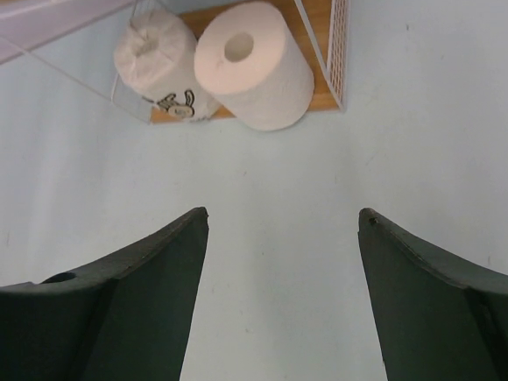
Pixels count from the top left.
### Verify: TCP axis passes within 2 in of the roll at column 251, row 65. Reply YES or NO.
NO

